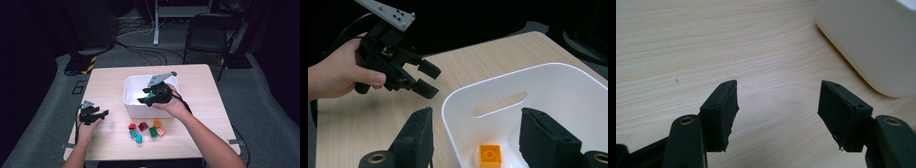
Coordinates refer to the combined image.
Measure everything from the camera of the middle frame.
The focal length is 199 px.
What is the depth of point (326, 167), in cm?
31.0
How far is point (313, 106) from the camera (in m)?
0.39
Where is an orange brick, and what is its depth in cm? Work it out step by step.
Pixel: (490, 156)
Endpoints: (479, 157), (501, 157)
Size in the image = 501 - 479 = 22 px
Actual size ≈ 3.3 cm
Depth = focal length * actual size / size in the image = 199 * 3.3 / 22 = 29.8 cm
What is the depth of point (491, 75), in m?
0.45
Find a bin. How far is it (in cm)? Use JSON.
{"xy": [558, 69], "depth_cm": 24.6}
